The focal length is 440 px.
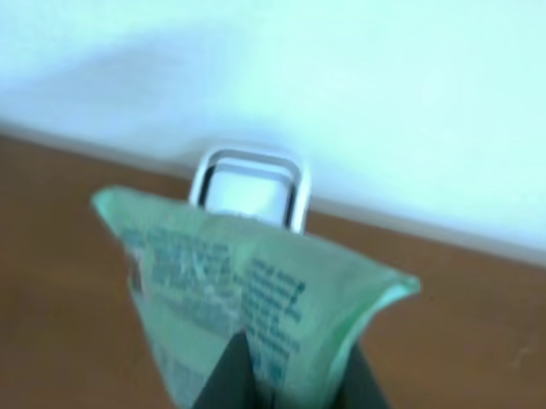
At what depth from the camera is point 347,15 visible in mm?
271

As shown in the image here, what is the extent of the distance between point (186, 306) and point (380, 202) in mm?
326

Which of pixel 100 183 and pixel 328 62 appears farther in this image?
pixel 100 183

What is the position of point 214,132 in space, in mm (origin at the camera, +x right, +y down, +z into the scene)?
(-52, -65, 393)

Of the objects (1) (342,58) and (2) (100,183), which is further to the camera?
(2) (100,183)

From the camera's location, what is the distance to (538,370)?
1.159 ft

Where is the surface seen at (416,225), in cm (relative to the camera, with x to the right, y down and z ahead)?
(13.9, 2.0, 42.2)

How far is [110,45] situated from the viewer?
1.132 ft

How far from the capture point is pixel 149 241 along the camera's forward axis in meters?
0.116

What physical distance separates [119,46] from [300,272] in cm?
31.8

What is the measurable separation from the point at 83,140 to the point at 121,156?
42mm

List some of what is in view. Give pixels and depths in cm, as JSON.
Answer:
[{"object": "pale green pouch", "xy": [249, 308], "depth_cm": 8.9}, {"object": "plain white wall", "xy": [468, 76], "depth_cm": 28.1}]

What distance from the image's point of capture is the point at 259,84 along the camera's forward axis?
33.6 centimetres

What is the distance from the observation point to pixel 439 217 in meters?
0.403

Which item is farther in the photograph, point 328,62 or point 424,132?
point 424,132

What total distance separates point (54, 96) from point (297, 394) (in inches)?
16.73

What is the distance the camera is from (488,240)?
16.15 inches

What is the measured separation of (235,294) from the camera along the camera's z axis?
0.308 feet
